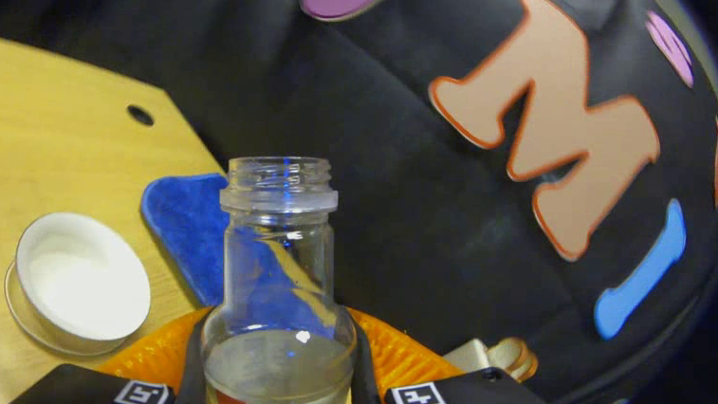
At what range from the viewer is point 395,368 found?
9.7cm

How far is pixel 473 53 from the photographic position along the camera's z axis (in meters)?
0.425

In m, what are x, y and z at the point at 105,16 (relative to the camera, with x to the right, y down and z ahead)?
(-0.512, -0.459, 0.357)

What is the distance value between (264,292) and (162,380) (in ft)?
0.177

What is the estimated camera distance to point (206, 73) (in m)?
0.449

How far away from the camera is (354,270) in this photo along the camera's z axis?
20.39 inches

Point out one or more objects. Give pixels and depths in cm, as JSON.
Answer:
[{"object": "bottle", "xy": [277, 327], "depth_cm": 9.9}]

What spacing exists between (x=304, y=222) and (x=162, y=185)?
308 millimetres

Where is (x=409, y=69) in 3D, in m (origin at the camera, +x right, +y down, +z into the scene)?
(0.093, -0.239, 0.449)

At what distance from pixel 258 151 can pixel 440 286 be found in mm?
417

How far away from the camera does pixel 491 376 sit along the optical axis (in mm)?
80

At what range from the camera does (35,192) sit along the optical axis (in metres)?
0.162

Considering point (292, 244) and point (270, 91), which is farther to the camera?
point (270, 91)

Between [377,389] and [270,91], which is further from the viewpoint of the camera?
[270,91]

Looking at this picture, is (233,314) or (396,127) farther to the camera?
(396,127)

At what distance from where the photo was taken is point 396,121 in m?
0.469

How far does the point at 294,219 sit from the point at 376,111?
414 millimetres

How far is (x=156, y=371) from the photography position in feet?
0.245
